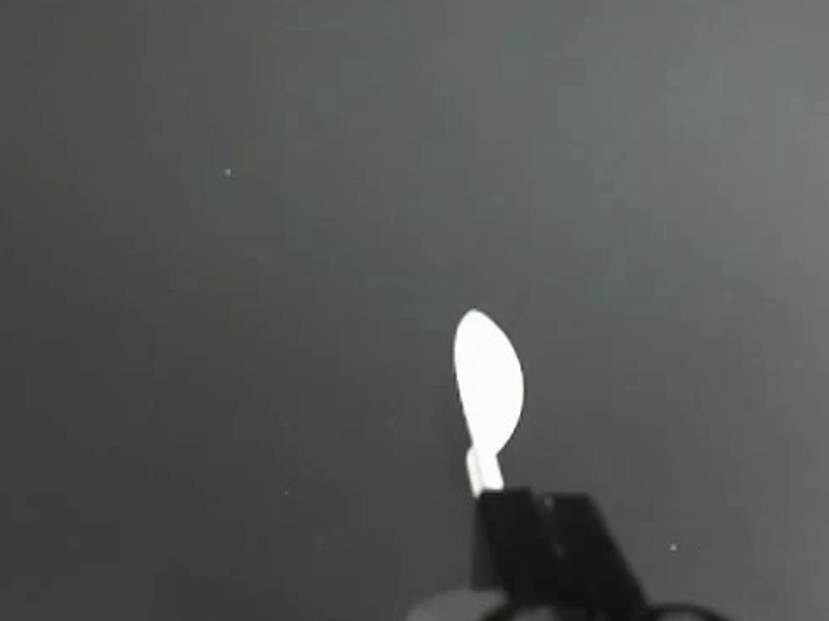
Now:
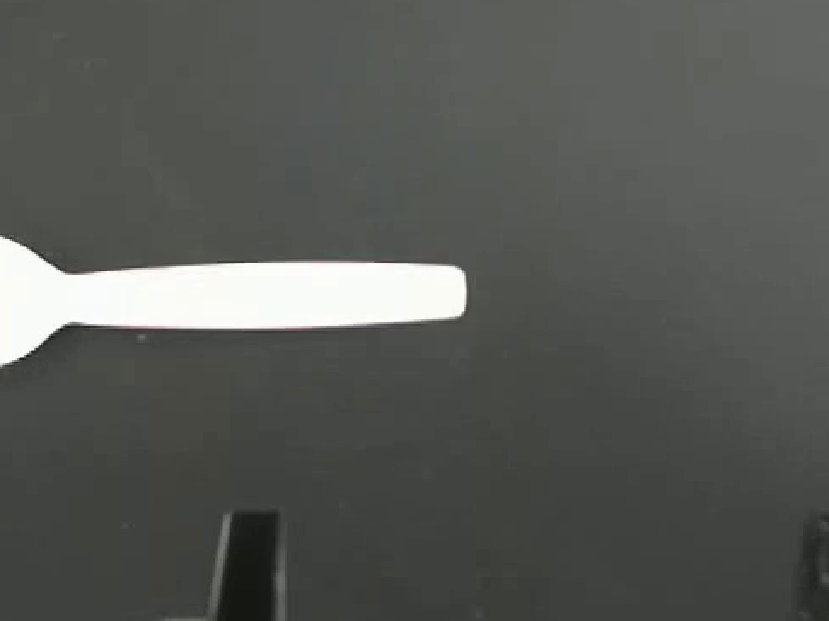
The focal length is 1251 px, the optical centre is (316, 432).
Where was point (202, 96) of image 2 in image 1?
[336, 34]
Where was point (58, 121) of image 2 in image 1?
[228, 13]
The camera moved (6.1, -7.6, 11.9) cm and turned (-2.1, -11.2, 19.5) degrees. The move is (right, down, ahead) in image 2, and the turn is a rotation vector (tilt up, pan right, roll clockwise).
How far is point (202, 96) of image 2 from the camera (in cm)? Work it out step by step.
Match in image 1: (336, 34)
Lens distortion: small
Corrected for the turn = (336, 34) rotated by (2.1, 11.2, -19.5) degrees = (434, -47)
Shift in x = 434 - 202 = 232 px
Pixels from centre = 434 - 316 = 118 px
Depth = (focal length · move right - pixels from centre · move ahead) / shift = (1251 · 6.1 - 118 · 11.9) / 232 = (7631.1 - 1404.2) / 232 = 6226.9 / 232 = 26.8 cm
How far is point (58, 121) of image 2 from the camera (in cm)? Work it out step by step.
Match in image 1: (228, 13)
Lens distortion: small
Corrected for the turn = (228, 13) rotated by (2.1, 11.2, -19.5) degrees = (325, -23)
Shift in x = 325 - 58 = 267 px
Pixels from centre = 325 - 316 = 9 px
Depth = (focal length · move right - pixels from centre · move ahead) / shift = (1251 · 6.1 - 9 · 11.9) / 267 = (7631.1 - 107.1) / 267 = 7524 / 267 = 28.2 cm
